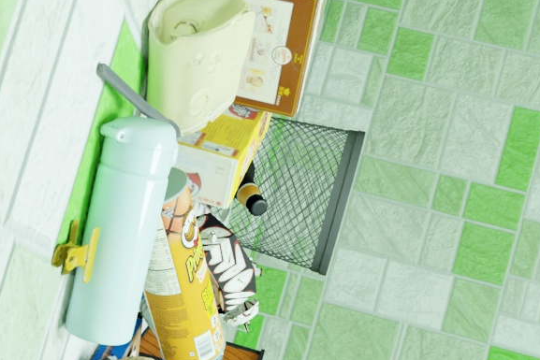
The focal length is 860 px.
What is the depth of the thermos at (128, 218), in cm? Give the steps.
Opposite edges: (143, 118), (99, 344)
Real span across the view ≈ 21.1 cm
Span in the image = √((143 - 99)² + (344 - 118)²) = 230 px
Distance = focal length × real span / span in the image = 860 × 21.1 / 230 = 78.9 cm
